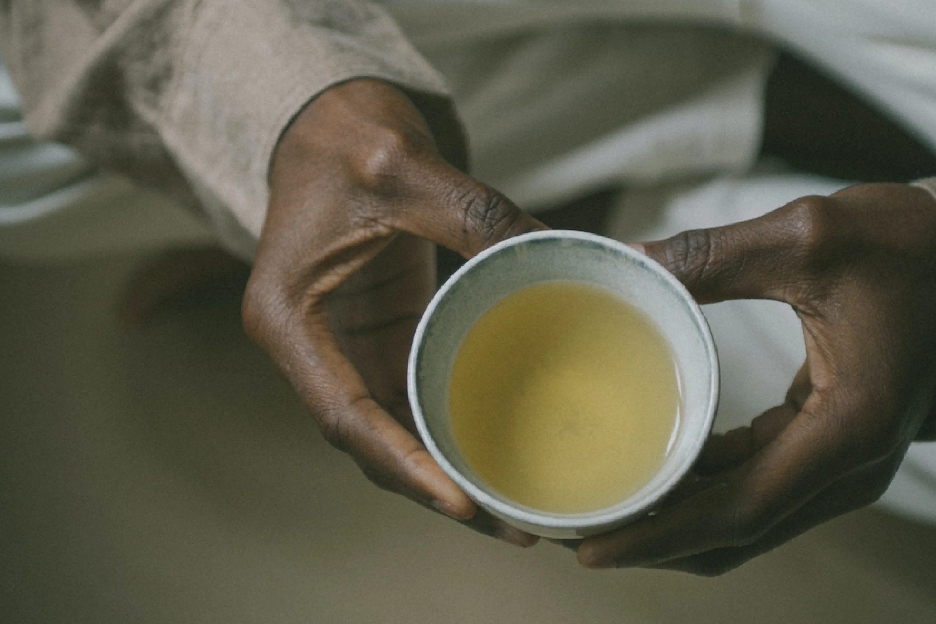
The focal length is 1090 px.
what's the real distance the yellow tea at x=564, y=397 to the white ceramic cup at x=585, y=270
Reply in plain English.
As the crow flies, the yellow tea at x=564, y=397 to the white ceramic cup at x=585, y=270 is 4.3 centimeters.
2.9 centimeters wide hole, the yellow tea pass or not
(Y/N)
N
Looking at the picture, what's the actual width of the white ceramic cup at x=585, y=270? Reply in plain English.
In reality, the white ceramic cup at x=585, y=270 is 8.4 centimeters wide.
Can you estimate how wide the cup rim actually is? Reply in plain English.
A gripper closing on the cup rim needs an opening of about 7.7 centimeters.
